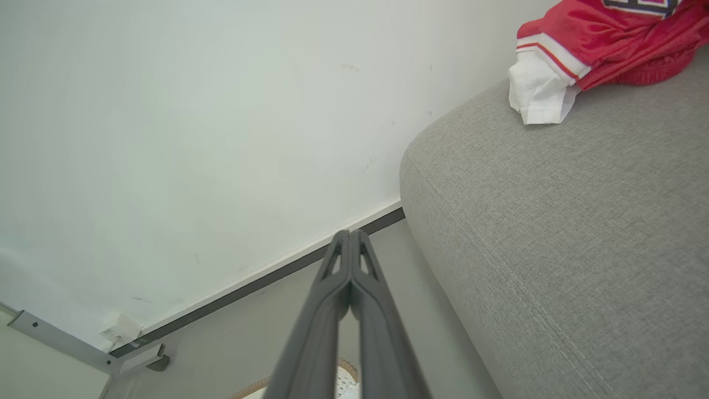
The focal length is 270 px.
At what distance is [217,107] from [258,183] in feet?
0.645

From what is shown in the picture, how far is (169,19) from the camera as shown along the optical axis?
0.490 meters

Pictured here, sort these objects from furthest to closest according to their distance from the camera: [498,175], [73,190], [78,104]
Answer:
1. [73,190]
2. [78,104]
3. [498,175]

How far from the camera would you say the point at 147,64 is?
0.524 m

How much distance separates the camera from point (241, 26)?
20.20 inches

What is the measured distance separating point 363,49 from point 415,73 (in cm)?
12.9

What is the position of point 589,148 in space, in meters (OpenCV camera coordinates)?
(0.198, -0.061, 0.222)

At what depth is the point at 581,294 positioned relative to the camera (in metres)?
0.172

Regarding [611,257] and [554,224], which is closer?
[611,257]

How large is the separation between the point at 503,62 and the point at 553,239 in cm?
59.5

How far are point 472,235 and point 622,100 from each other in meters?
0.177

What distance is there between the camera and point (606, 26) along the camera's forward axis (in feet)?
0.703

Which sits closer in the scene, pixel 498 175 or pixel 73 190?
pixel 498 175

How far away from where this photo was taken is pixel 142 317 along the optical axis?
2.977 feet

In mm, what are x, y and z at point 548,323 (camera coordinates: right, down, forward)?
(133, 71, 183)

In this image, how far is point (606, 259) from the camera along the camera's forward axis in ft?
0.559

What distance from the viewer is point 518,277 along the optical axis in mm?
211

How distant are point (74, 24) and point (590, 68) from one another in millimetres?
803

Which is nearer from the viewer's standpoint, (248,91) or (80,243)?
(248,91)

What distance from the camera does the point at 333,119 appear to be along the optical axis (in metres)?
0.638

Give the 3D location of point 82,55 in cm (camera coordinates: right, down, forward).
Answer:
(-53.1, -32.3, 49.8)

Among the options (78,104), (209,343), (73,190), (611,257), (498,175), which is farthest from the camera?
(209,343)

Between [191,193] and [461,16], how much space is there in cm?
74.5
